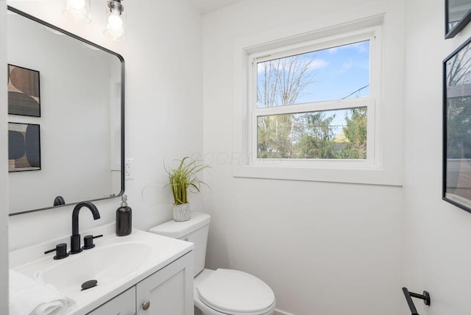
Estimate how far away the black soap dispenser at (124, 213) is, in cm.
116.4
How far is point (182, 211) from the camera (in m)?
1.49
